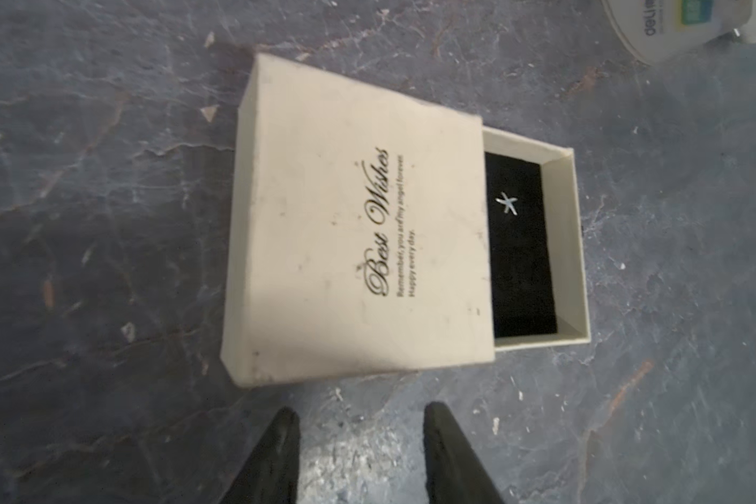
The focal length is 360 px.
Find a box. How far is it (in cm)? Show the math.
Position in the image: (360, 263)
Edges: (382, 89), (407, 370)
Size in pixels = √((407 − 382)² + (370 − 89)²) = 282 px
Real size ≈ 7.8 cm
Depth = focal length × real size ÷ size in pixels = 360 × 7.8 ÷ 282 = 10.0 cm
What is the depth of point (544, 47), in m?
0.212
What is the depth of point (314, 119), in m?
0.099
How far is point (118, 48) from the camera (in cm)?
11.0
